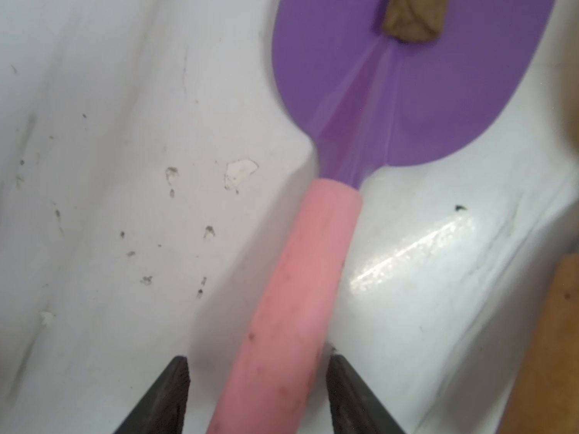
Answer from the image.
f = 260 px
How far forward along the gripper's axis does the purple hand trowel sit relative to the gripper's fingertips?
1.0 inches

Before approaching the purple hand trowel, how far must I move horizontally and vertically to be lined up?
Right 1.6 inches and up 3.3 inches

